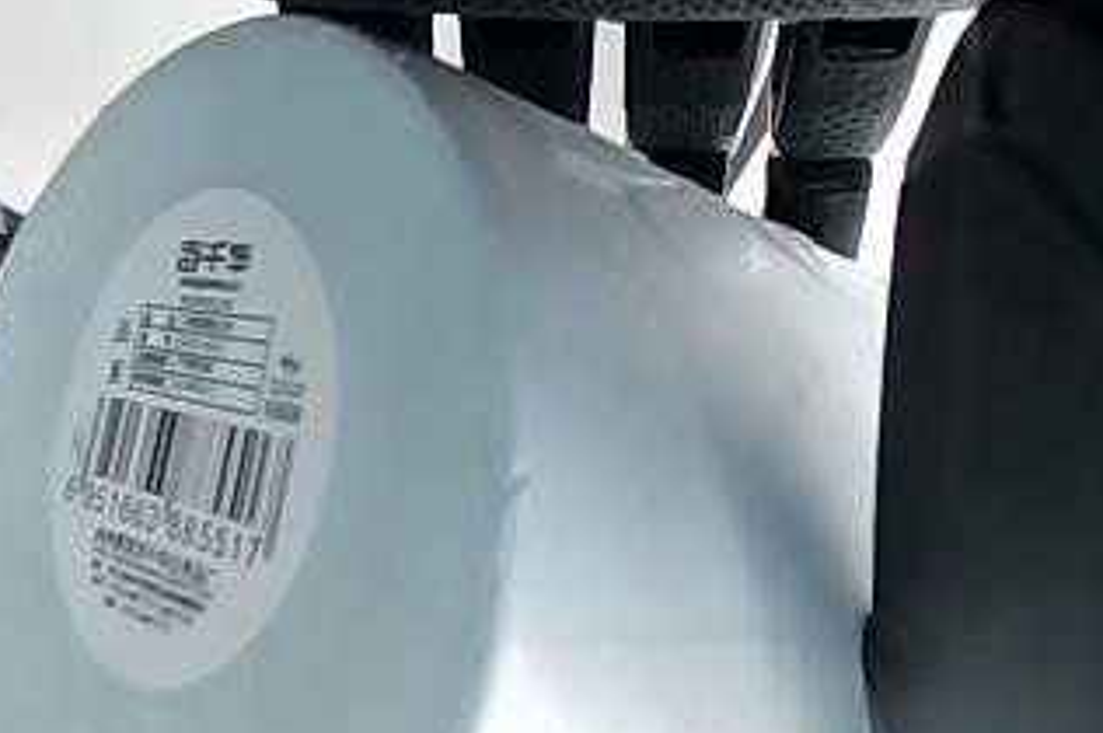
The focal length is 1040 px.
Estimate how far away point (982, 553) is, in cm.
5.8
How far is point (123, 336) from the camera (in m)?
0.078
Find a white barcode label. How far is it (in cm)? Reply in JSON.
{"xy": [204, 392], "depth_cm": 7.1}
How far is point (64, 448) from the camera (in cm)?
8.0
